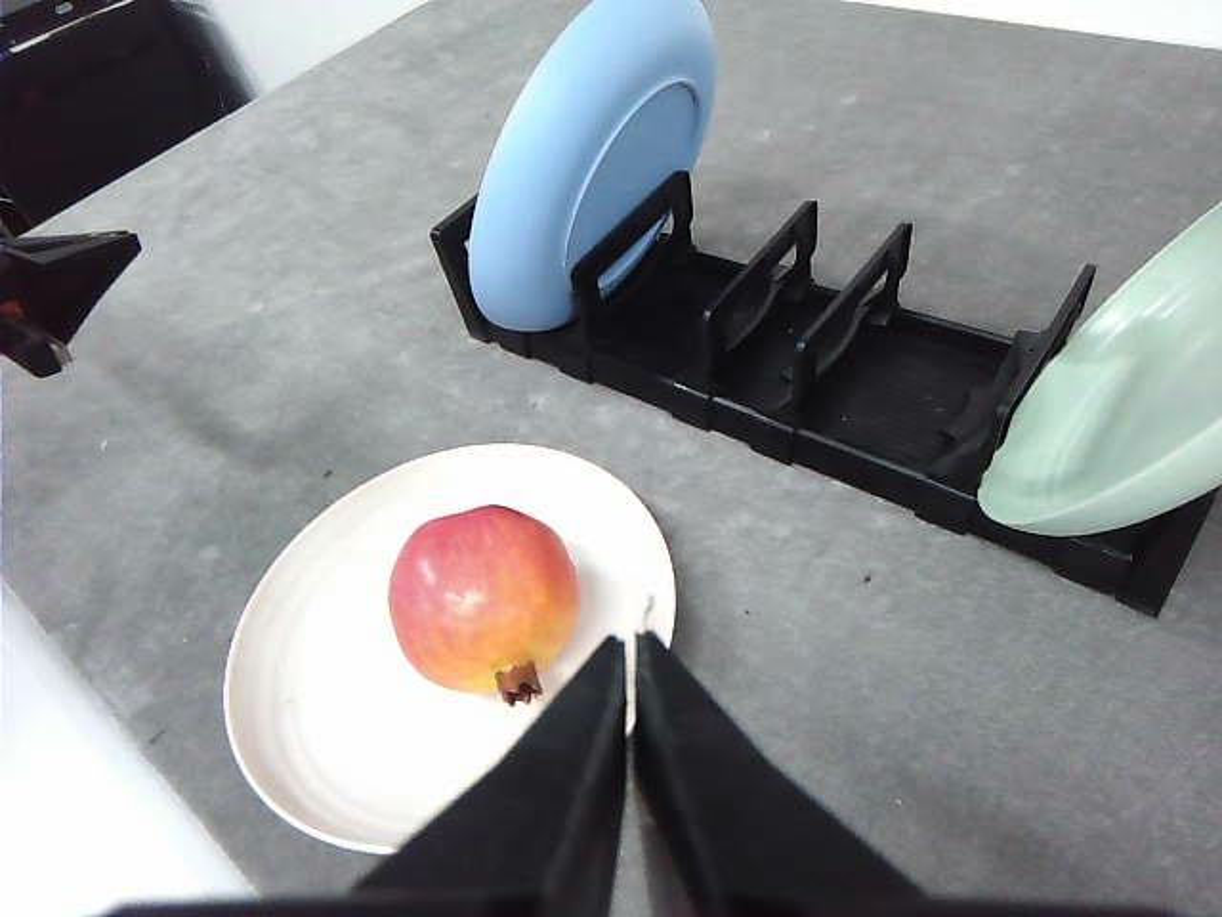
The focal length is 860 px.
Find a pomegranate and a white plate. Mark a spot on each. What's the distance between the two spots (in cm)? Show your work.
Pomegranate: at (482, 577), depth ≈ 34.4 cm
White plate: at (354, 746), depth ≈ 37.1 cm
Gap across the image ≈ 9.6 cm
Depth gap = 37.1 − 34.4 = 2.7 cm
Distance = √(gap across the image² + depth gap²) = √(9.6² + 2.7²) = 10.0 cm
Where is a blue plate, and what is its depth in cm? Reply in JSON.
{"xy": [608, 115], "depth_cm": 39.7}
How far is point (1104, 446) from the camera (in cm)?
37.8
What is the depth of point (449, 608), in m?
0.342
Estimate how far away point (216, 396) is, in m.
0.557
